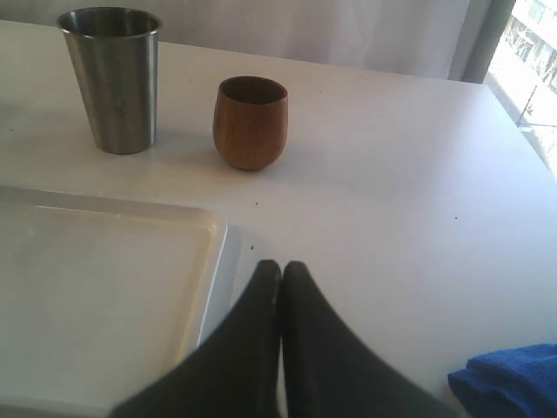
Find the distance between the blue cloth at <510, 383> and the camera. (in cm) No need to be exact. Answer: about 24 centimeters
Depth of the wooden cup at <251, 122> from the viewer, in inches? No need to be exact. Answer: about 16 inches
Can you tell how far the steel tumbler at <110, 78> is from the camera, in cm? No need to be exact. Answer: about 38 centimeters
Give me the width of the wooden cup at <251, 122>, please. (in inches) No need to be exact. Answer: about 3 inches
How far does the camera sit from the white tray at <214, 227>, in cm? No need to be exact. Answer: about 36 centimeters
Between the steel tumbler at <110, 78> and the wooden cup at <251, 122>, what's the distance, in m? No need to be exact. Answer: about 0.13 meters
